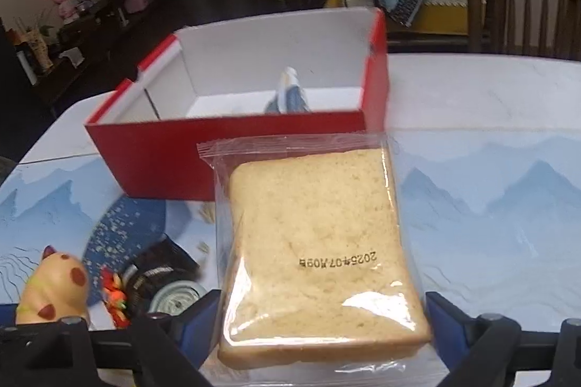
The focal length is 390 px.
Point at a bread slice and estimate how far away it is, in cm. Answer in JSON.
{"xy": [318, 281], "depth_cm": 13.2}
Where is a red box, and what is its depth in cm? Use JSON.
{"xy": [207, 84], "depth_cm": 51.9}
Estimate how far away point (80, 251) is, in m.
0.370
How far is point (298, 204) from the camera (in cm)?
15.2
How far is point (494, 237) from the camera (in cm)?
31.1
